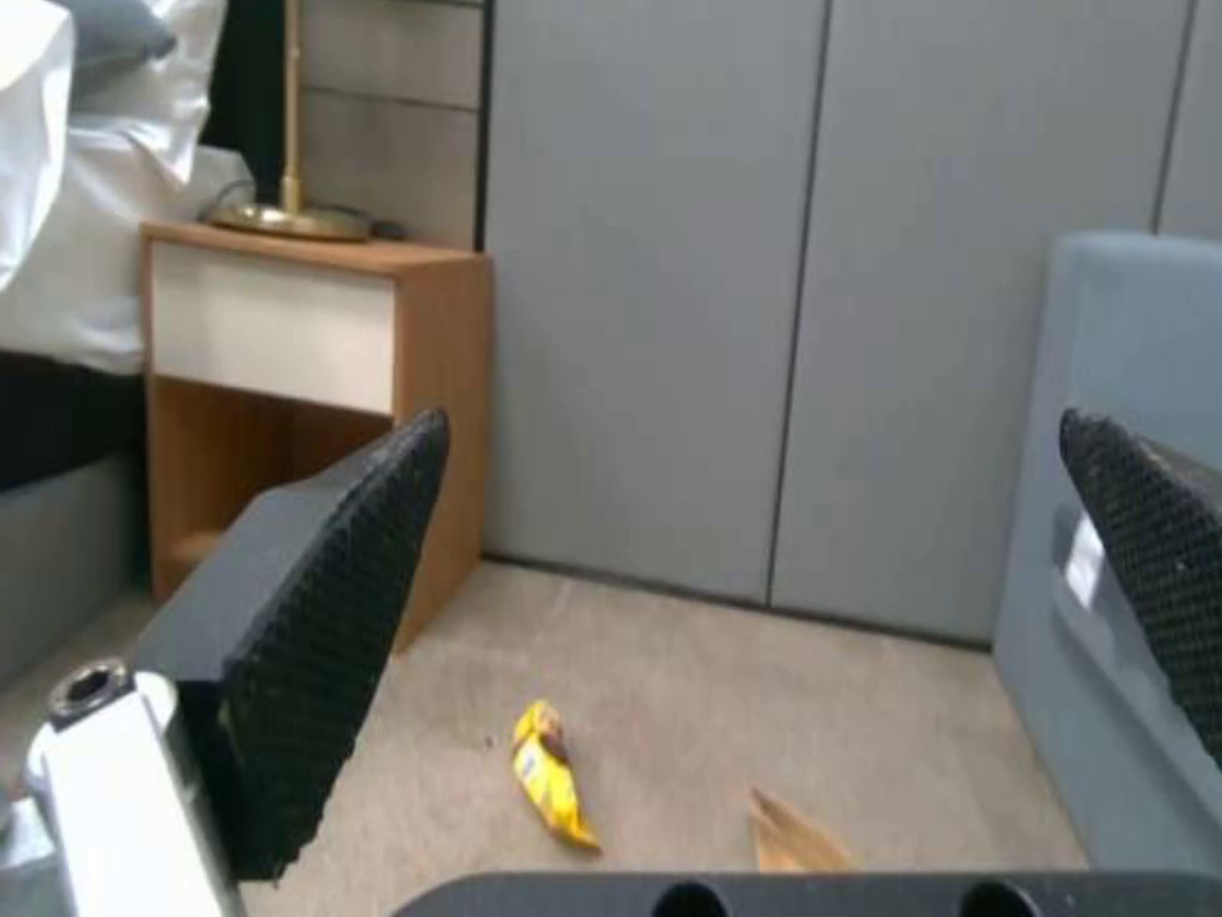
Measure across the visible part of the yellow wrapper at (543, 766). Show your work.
Real size ≈ 15.8 cm
Edge pixels: (526, 712), (566, 839)
Size in the image = sqrt((566 - 526)^2 + (839 - 712)^2) = 133 px
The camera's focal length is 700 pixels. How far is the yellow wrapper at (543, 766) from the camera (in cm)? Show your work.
Distance = focal length * real size / size in the image = 700 * 15.8 / 133 = 83.2 cm
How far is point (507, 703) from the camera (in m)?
1.016
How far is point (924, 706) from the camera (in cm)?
116.9
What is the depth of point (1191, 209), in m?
1.172
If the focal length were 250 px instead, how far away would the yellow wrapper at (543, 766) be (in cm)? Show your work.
Distance = focal length * real size / size in the image = 250 * 15.8 / 133 = 29.7 cm
